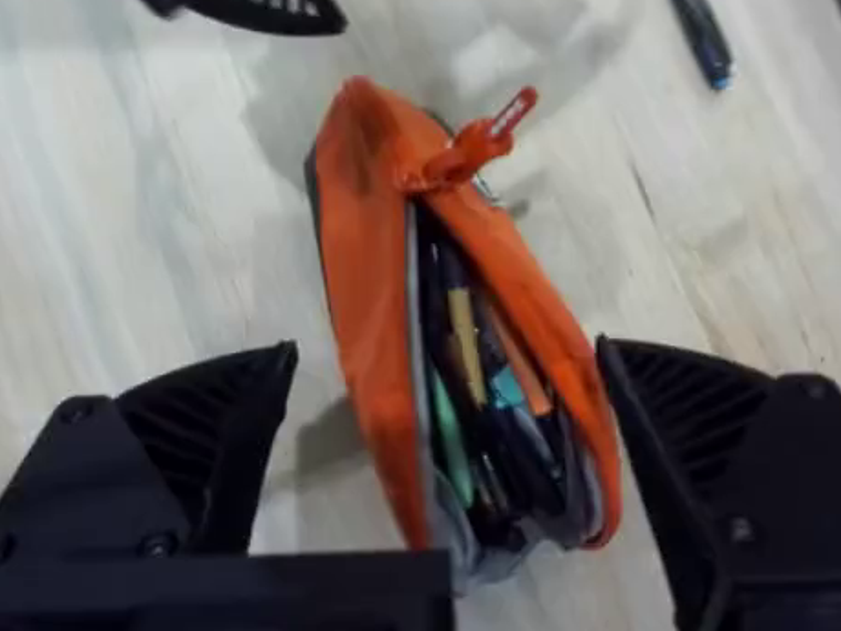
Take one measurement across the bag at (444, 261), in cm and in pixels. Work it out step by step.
True span ≈ 20.6 cm
Opposite edges: (404, 99), (519, 561)
Span in pixels = √((519 - 404)² + (561 - 99)²) = 476 px
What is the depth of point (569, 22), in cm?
36.5
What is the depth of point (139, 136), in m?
0.360
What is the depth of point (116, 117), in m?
0.362
